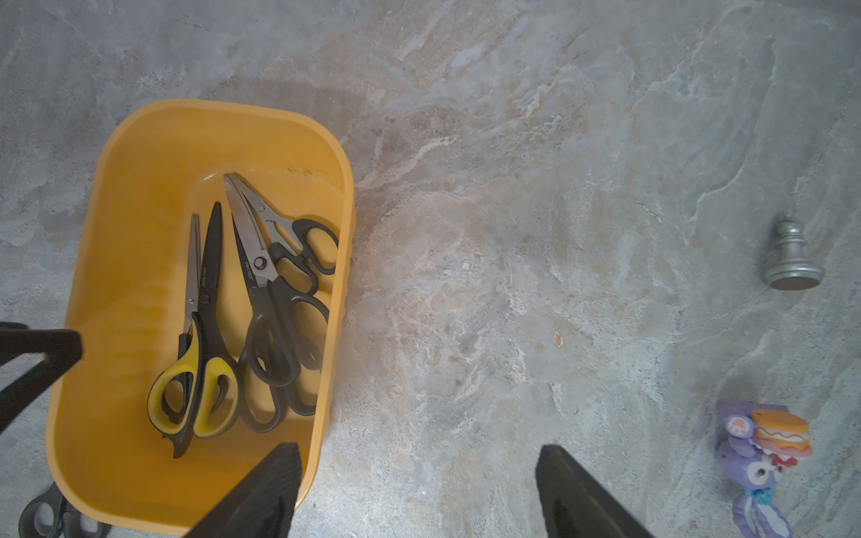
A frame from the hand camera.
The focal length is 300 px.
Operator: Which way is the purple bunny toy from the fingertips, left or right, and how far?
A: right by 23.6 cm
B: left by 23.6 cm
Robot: A
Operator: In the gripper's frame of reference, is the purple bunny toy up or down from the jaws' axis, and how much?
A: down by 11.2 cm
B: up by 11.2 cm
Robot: A
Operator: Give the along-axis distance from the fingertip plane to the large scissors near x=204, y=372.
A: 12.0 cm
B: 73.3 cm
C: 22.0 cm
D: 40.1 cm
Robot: A
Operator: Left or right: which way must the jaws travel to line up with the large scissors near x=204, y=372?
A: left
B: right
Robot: A
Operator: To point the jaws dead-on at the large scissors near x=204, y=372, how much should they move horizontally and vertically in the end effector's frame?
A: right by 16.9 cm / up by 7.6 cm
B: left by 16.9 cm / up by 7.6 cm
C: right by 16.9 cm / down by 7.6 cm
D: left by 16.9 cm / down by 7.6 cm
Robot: D
